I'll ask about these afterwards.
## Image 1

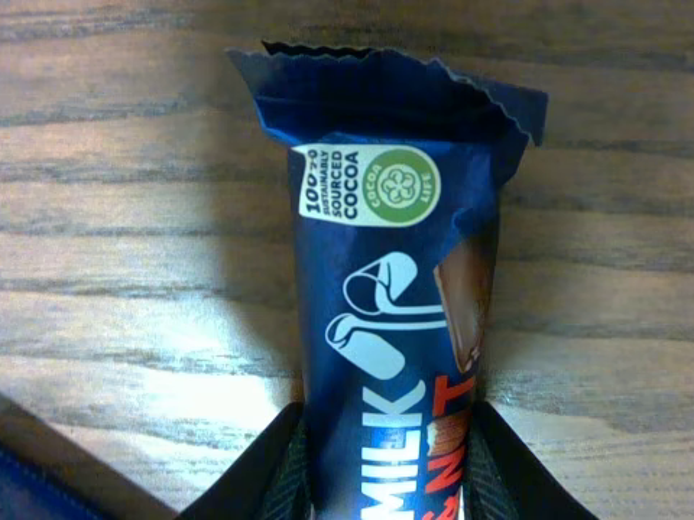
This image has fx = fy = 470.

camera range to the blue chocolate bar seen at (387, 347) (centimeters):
7
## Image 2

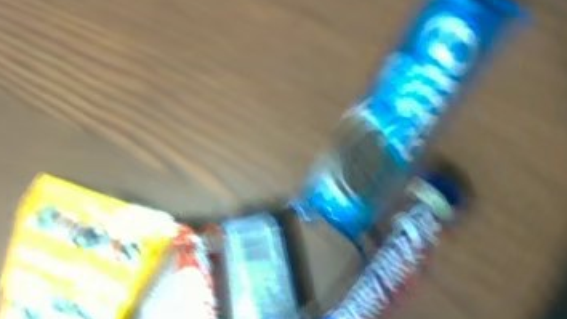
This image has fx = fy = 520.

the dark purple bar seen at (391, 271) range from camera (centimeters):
34
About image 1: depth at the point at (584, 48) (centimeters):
7
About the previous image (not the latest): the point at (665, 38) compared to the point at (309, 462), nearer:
point at (665, 38)
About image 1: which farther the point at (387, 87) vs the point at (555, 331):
point at (555, 331)
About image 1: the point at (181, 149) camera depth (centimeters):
8
